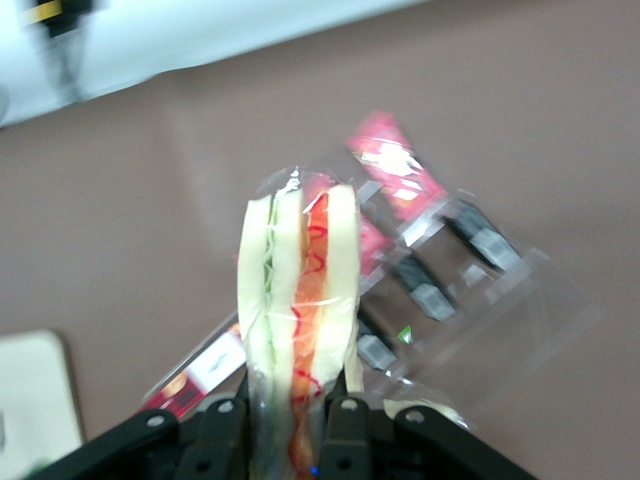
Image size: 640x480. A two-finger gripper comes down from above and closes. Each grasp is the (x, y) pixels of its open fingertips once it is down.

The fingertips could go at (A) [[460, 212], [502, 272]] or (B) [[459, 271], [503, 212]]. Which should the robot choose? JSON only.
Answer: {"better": "B", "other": "finger_hits_object"}

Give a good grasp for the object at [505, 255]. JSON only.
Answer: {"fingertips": [[456, 255], [497, 219]]}

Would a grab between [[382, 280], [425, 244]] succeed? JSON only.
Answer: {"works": true}

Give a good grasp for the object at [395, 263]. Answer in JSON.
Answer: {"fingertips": [[401, 297], [440, 265]]}

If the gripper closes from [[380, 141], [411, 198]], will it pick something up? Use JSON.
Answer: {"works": false, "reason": "too_narrow"}

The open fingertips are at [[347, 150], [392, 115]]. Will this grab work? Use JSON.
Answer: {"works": false, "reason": "off_balance"}

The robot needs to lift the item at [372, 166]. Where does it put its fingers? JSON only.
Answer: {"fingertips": [[372, 186], [419, 153]]}

